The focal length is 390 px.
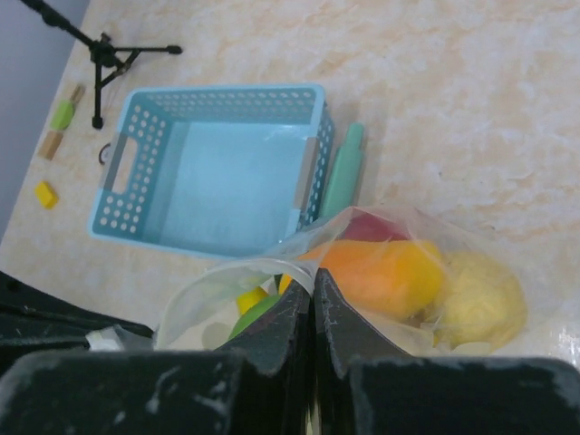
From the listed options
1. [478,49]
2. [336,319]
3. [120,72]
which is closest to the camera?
[336,319]

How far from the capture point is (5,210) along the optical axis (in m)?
0.781

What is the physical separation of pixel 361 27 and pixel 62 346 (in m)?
0.502

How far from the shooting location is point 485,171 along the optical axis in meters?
0.413

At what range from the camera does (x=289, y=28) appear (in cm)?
58.1

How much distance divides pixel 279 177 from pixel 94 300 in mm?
338

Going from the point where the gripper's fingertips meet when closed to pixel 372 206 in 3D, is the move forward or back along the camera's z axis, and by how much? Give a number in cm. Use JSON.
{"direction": "forward", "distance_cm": 30.8}

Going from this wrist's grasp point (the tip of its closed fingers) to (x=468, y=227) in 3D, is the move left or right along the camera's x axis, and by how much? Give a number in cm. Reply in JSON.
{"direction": "right", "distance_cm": 18.3}

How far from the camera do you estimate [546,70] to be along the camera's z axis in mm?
411

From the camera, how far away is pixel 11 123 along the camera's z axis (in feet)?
2.534

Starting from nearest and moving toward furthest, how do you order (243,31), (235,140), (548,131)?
(548,131) < (235,140) < (243,31)

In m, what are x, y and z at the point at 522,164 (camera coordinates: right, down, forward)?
(0.249, -0.057, 0.398)

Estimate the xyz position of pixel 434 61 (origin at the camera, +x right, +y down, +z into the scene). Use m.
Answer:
(0.179, -0.194, 0.471)

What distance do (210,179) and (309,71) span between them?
20.6cm

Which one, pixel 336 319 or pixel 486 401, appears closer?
pixel 486 401

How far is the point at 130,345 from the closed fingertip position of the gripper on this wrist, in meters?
0.146

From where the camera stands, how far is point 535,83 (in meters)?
0.413

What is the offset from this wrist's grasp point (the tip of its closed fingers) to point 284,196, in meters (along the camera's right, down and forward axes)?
(-0.016, -0.049, 0.362)

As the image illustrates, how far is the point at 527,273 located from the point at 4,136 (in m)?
0.885

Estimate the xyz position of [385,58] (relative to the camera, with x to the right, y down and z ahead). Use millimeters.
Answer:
(125, -207, 501)

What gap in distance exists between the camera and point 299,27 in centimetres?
57.4

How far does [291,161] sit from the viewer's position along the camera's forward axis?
0.519 metres

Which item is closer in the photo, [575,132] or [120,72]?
[575,132]

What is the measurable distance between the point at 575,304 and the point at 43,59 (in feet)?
3.180

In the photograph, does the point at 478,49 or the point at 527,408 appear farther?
the point at 478,49

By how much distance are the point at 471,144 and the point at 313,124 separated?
18.1 centimetres

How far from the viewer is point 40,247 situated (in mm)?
685
